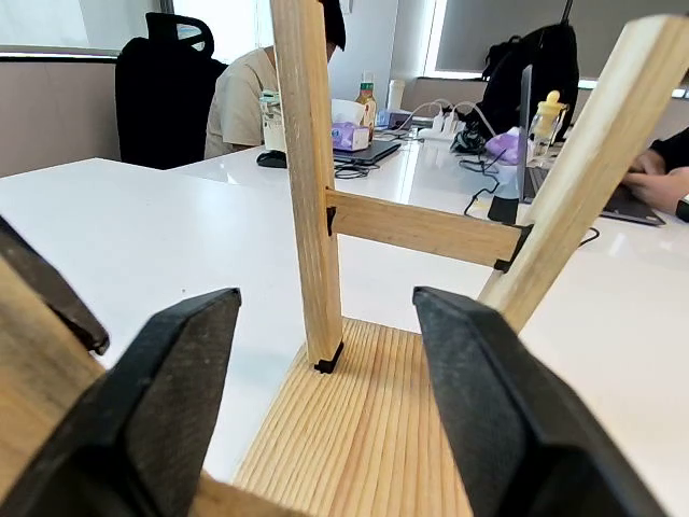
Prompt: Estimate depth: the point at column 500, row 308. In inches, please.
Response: about 6.1 in

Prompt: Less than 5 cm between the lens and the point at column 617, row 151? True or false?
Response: false

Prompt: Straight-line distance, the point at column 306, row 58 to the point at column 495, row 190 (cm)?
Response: about 58.6 cm

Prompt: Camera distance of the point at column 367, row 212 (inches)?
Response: about 6.4 in

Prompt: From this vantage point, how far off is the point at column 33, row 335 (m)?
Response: about 0.065 m

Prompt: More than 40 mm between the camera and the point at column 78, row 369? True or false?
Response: true

